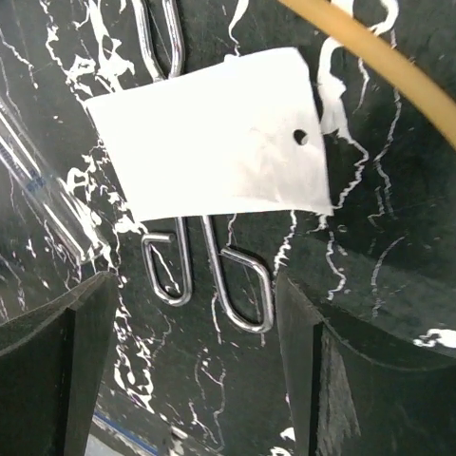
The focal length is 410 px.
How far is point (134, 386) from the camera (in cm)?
33.2
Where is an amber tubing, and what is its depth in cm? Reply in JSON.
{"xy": [331, 19], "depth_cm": 11.9}
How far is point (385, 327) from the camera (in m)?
0.173
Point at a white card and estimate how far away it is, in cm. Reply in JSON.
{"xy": [207, 154], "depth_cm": 16.6}
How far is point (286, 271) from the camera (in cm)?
18.5
